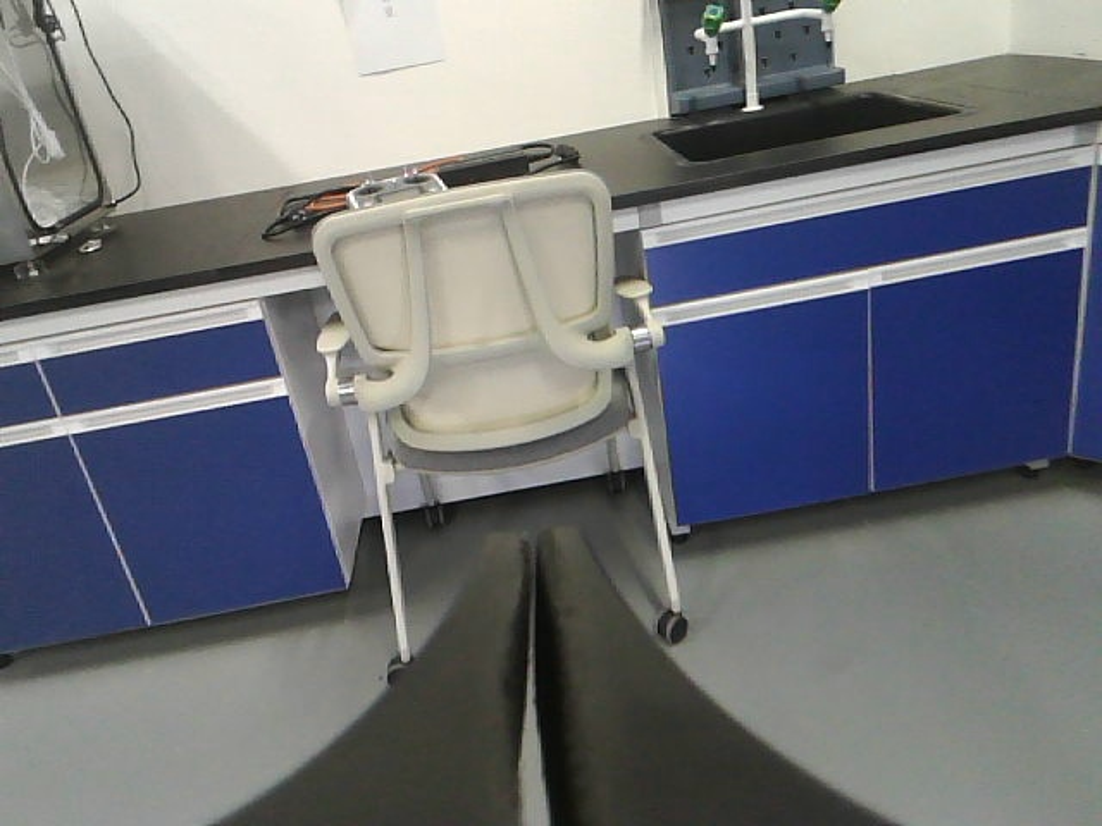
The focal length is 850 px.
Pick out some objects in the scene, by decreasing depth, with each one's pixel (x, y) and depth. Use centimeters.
1. dark gray pegboard: [792, 55], 197.0 cm
2. white lab faucet: [746, 24], 185.5 cm
3. black sink: [786, 123], 182.7 cm
4. black tool with cables: [529, 159], 165.5 cm
5. blue cabinet: [62, 577], 159.2 cm
6. blue cabinet: [973, 370], 159.2 cm
7. blue cabinet: [767, 410], 158.4 cm
8. blue cabinet: [214, 511], 157.0 cm
9. blue cabinet: [990, 214], 147.4 cm
10. blue cabinet: [236, 353], 145.4 cm
11. white folding chair: [479, 327], 127.5 cm

